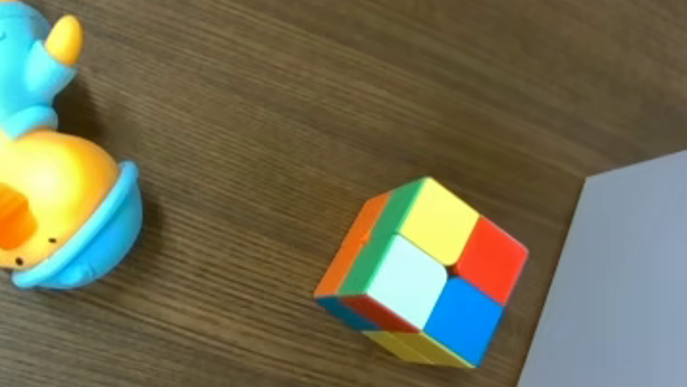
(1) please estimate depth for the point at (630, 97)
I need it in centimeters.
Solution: around 35 cm
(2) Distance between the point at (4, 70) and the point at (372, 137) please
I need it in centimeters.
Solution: around 15 cm
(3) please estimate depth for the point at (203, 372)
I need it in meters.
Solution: around 0.23 m
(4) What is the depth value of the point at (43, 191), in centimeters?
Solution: around 17 cm
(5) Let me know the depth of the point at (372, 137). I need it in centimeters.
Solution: around 28 cm
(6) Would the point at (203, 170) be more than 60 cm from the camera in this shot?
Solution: no
